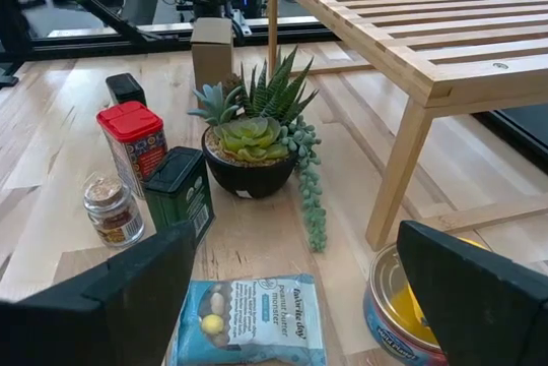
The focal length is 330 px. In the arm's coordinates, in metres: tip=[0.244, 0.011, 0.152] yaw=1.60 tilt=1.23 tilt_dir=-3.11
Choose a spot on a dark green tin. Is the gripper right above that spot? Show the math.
Dark green tin: pixel (178, 188)
Going straight down, the gripper lands: below the picture
Offset right in the picture ≈ -0.082 m
Offset up in the picture ≈ 0.119 m
Picture right, in the arm's axes = (cos(yaw), sin(yaw)) = (cos(1.60), sin(1.60)) = (-0.029, 1.000)
Picture up, in the arm's axes = (-sin(yaw), cos(yaw)) = (-1.000, -0.029)
Move = offset right × picture right + offset up × picture up = -0.082 × (-0.029, 1.000) + 0.119 × (-1.000, -0.029) = (-0.117, -0.085) m
Goal = tip + move = (0.244, 0.011) + (-0.117, -0.085) = (0.127, -0.074) m
Length of the move = √((-0.117)² + (-0.085)²) = 0.145 m
Lined up (within 0.02 m)? 0.145 ≥ 0.02, so no
